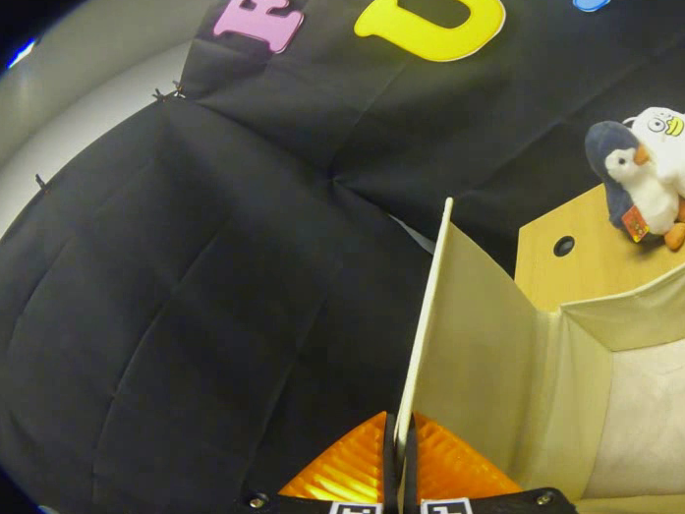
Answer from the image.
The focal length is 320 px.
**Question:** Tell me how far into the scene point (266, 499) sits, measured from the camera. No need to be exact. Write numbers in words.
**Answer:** sixty-three millimetres

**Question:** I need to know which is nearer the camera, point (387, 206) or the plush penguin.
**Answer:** the plush penguin

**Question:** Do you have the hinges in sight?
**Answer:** no

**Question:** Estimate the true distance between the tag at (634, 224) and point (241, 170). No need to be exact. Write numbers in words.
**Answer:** nine hundred eighteen millimetres

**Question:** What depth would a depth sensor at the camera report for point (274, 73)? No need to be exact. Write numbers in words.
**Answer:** seven hundred seventy millimetres

